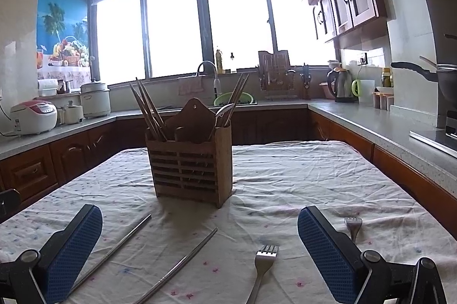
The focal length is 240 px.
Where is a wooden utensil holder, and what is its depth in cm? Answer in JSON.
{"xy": [190, 171], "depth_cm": 41.0}
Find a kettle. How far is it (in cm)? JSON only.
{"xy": [339, 78], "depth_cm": 139.3}
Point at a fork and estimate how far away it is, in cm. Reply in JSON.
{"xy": [266, 256], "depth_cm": 23.8}
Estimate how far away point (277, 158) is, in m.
0.614
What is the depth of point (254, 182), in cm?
47.9
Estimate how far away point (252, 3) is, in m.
2.039
